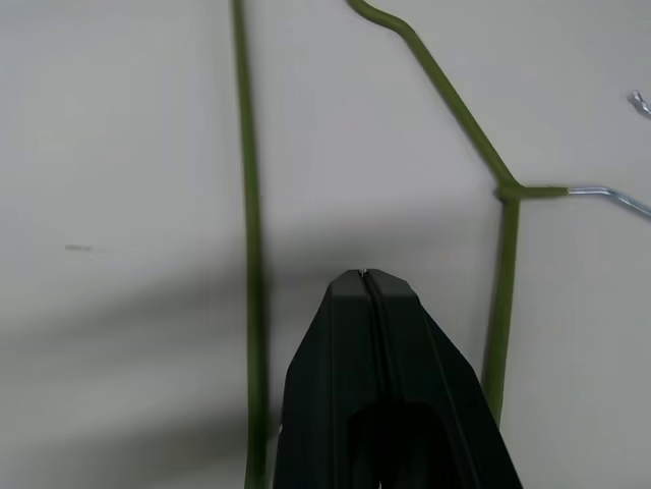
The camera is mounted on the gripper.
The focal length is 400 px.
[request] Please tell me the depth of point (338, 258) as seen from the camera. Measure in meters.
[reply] About 0.105 meters
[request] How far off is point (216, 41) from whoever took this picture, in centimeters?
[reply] About 12.5 centimeters
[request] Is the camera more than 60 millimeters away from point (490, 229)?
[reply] Yes
